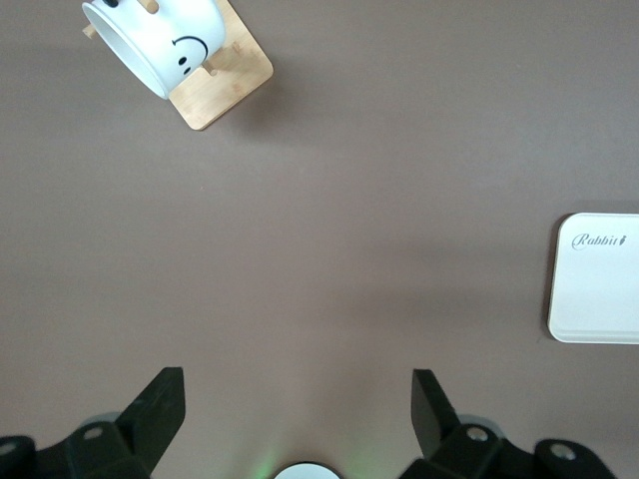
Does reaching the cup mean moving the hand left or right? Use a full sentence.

To bring the tool in line with the cup, nudge it left.

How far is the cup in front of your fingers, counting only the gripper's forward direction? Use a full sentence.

Counting only the direction the gripper points, the cup is ahead of the jaw tips by 18.2 centimeters.

